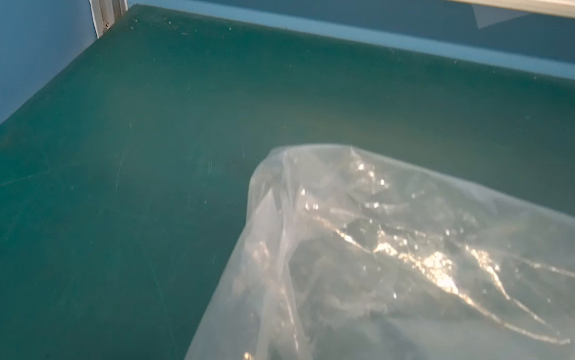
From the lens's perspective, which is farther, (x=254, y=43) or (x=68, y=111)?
(x=254, y=43)

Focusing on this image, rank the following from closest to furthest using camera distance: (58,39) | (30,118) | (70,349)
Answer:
(70,349)
(30,118)
(58,39)

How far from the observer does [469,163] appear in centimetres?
29.8

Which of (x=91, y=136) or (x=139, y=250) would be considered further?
(x=91, y=136)

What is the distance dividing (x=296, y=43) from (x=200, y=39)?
0.101m

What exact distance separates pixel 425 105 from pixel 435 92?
0.026 m

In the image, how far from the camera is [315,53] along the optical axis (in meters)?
0.378

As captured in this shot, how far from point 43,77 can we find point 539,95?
0.477 metres

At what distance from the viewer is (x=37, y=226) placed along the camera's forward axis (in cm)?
18.4

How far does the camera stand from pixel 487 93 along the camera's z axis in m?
0.373

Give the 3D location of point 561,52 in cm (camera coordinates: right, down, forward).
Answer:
(25.4, -11.2, 40.8)

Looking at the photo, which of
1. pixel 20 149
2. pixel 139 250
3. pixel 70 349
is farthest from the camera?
pixel 20 149

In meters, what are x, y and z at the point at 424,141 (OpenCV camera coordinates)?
(0.104, -0.027, 0.308)

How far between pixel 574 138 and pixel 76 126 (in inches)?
15.90

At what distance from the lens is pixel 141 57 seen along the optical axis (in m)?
0.328

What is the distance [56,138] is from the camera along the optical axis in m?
0.235

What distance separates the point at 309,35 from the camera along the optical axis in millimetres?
403

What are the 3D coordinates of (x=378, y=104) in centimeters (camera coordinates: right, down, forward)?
(7.5, -6.0, 33.3)

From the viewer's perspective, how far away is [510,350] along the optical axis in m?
0.199

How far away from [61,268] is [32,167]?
0.282 feet

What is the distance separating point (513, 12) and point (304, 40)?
0.628 ft

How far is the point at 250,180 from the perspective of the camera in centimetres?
24.2

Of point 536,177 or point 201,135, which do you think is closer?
point 201,135
